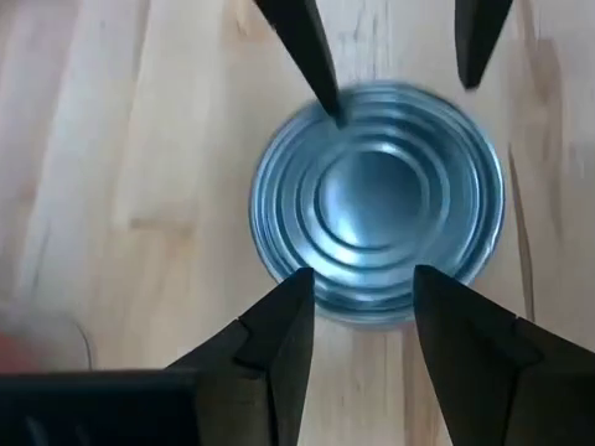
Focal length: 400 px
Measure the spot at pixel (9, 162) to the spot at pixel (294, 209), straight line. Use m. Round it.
~0.18 m

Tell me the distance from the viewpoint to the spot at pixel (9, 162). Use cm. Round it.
That's 22 cm.

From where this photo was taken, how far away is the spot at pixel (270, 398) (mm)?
About 61 mm from the camera.

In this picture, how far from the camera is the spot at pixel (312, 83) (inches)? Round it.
About 5 in.

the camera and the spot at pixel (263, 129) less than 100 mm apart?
No.

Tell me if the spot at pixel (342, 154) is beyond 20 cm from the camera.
No.

